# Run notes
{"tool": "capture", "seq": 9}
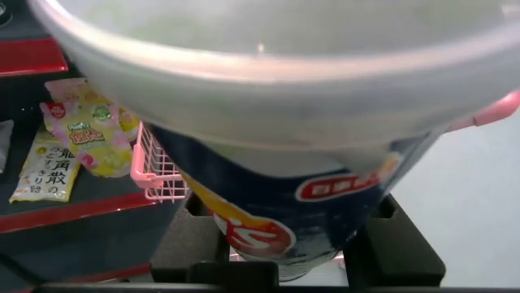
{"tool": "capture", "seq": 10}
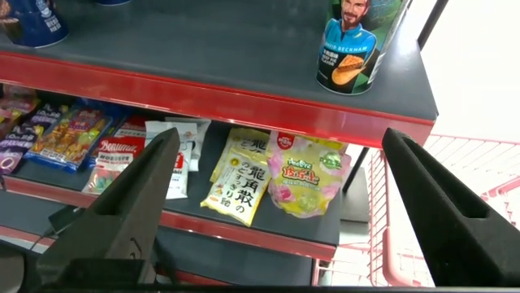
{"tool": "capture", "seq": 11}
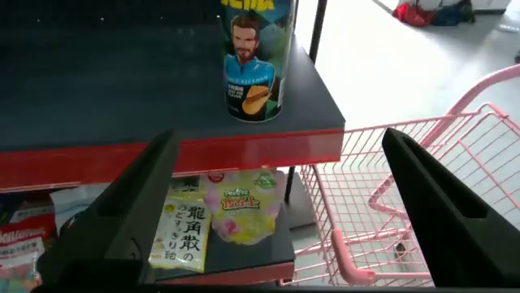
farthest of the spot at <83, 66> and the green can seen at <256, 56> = spot at <83, 66>
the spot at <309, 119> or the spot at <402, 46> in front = spot at <309, 119>
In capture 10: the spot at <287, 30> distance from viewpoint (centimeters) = 39.1
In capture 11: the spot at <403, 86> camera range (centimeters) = 209.9
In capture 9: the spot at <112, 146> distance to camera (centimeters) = 64.4
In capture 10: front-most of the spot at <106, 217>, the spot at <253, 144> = spot at <106, 217>
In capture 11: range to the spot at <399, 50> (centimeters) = 248.6
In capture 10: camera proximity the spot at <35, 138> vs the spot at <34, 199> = spot at <35, 138>
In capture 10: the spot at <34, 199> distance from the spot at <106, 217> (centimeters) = 133.4
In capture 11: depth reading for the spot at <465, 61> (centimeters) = 238.6
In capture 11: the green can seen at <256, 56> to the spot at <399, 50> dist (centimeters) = 271.9
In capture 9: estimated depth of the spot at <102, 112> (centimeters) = 59.8
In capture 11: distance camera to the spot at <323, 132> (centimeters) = 30.1
